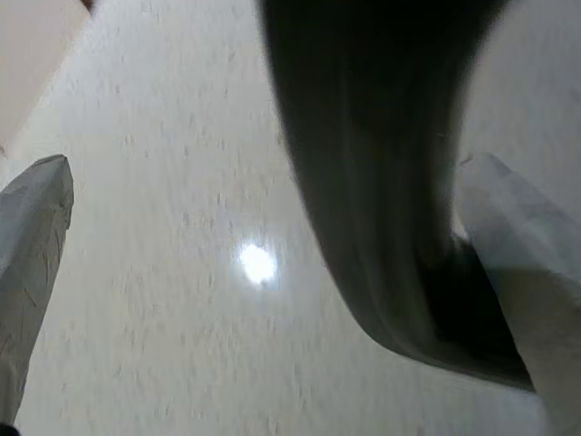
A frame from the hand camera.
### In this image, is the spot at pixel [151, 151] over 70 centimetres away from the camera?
no

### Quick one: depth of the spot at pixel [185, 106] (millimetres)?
330 millimetres

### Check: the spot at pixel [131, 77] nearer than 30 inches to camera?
yes

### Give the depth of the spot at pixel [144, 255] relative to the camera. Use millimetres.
286 millimetres

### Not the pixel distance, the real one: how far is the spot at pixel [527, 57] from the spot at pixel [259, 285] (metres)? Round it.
0.17 metres

